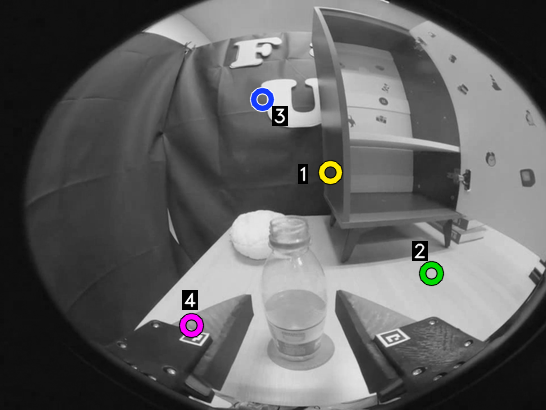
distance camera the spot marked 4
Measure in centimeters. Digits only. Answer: 8.5
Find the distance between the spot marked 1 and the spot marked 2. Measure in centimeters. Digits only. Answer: 45.5
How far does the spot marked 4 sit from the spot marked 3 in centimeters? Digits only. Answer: 90.0
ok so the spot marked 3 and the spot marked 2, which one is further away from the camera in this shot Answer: spot marked 3
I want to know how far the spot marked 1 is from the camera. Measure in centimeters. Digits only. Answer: 54.0
